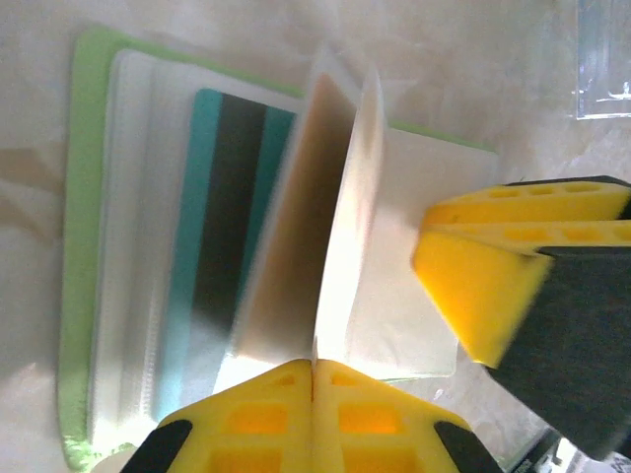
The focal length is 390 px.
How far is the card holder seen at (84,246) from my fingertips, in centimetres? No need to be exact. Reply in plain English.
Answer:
Approximately 6 centimeters.
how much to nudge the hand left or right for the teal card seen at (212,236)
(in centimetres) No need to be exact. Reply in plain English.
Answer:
I'd say 3 centimeters to the left.
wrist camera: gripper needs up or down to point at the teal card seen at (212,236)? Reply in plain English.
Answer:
Nudge it up.
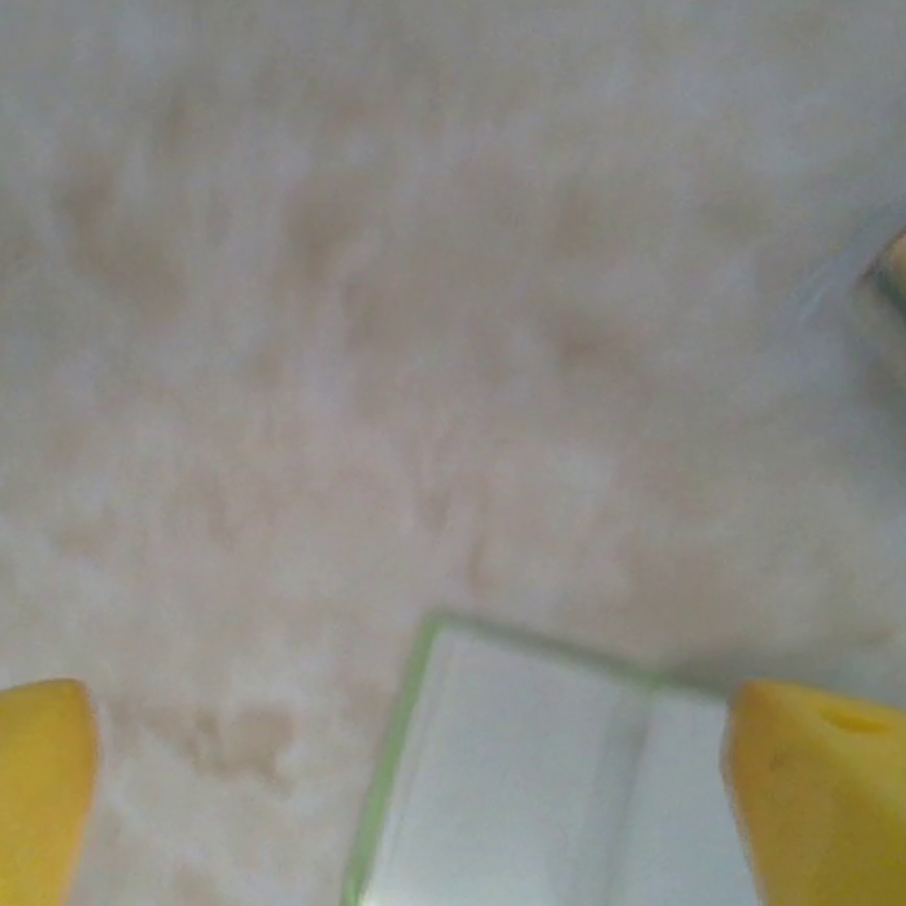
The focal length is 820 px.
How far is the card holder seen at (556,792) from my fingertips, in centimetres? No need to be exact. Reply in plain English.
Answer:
Approximately 20 centimeters.
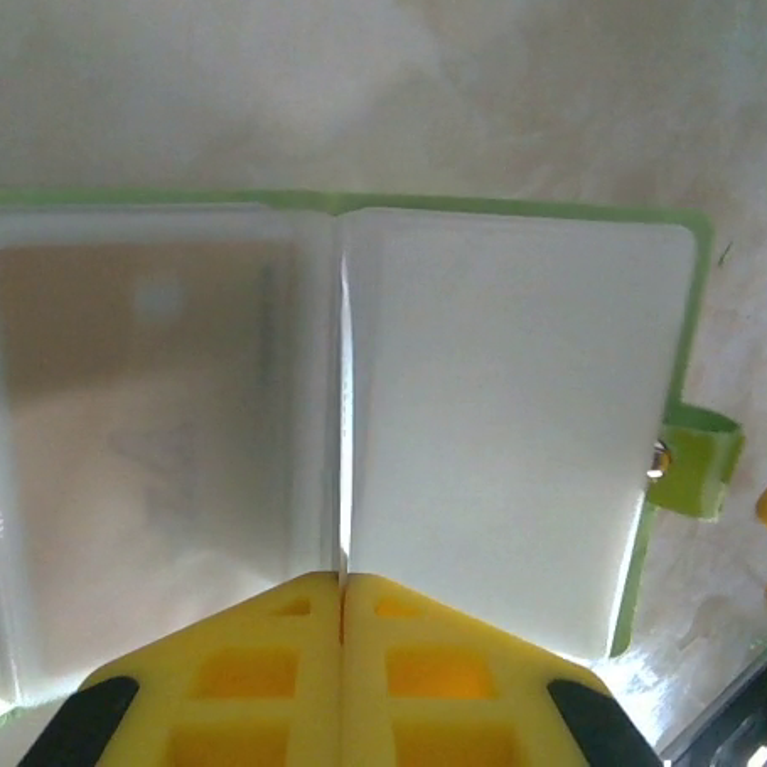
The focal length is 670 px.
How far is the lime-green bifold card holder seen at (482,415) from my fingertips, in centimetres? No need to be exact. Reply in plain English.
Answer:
Approximately 6 centimeters.
